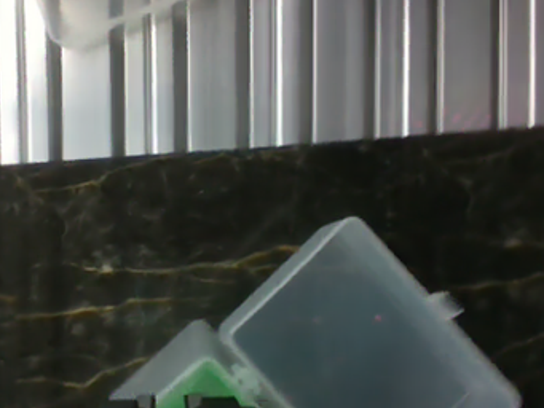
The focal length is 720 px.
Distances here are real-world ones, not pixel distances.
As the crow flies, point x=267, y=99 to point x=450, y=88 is 0.12 metres.
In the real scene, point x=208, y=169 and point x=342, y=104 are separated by 0.09 metres, point to point.
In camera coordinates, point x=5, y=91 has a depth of 0.44 metres.
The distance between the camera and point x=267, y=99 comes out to 0.46 metres.
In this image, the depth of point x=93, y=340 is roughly 0.45 metres.
